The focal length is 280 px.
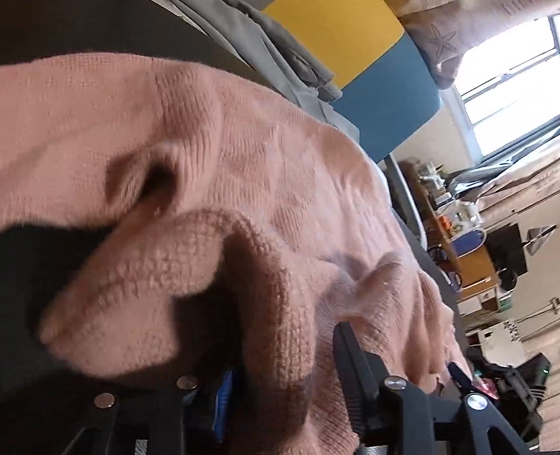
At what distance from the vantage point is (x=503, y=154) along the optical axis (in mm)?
1452

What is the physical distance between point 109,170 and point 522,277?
3.411 metres

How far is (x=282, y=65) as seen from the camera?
0.682 m

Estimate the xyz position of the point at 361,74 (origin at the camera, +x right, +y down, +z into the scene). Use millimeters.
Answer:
(275, -539, 857)

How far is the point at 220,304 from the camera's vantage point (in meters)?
0.104

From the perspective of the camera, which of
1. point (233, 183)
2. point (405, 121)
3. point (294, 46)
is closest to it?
point (233, 183)

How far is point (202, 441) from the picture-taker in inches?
2.24

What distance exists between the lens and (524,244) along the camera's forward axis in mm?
1579

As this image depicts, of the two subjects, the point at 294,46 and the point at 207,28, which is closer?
the point at 207,28

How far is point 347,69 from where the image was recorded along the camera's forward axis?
0.837 meters

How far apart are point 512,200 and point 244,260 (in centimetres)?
203.7

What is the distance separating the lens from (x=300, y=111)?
32.7cm

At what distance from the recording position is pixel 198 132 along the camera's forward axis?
14.9 centimetres

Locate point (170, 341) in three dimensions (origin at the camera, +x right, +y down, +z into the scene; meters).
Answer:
(-0.042, 0.042, 0.096)

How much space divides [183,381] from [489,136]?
2.034 metres

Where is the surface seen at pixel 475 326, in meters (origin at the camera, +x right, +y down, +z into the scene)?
(2.155, 1.051, 2.434)

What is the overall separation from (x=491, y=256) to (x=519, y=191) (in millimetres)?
1013

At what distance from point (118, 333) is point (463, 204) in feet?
6.020

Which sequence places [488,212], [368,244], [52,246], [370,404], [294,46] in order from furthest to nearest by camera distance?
[488,212] > [294,46] > [368,244] > [52,246] > [370,404]

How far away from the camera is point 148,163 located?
0.125m

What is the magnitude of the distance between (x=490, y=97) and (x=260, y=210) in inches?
69.36

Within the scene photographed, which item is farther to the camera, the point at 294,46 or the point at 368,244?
the point at 294,46

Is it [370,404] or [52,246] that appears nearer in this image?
[370,404]
